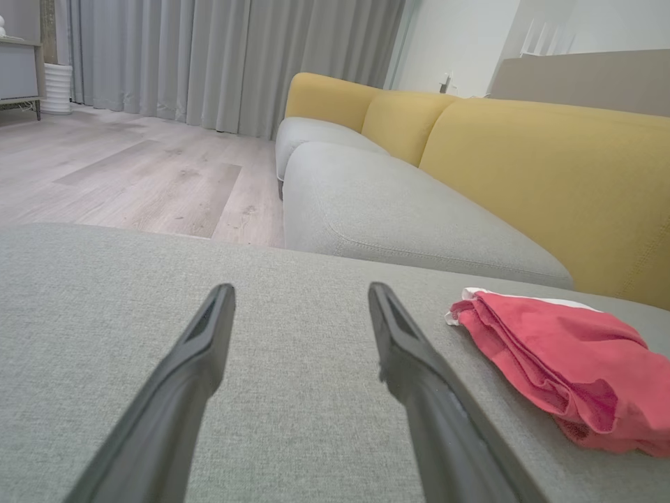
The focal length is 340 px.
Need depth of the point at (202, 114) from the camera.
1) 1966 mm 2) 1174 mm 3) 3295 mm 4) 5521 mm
3) 3295 mm

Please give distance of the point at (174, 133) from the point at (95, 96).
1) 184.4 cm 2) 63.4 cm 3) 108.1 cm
3) 108.1 cm

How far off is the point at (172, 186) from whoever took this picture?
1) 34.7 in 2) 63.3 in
2) 63.3 in

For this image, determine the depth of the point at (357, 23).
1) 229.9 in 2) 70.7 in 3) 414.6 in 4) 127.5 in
4) 127.5 in

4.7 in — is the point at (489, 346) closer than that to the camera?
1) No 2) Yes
1) No

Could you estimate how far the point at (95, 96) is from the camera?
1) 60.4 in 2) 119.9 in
2) 119.9 in

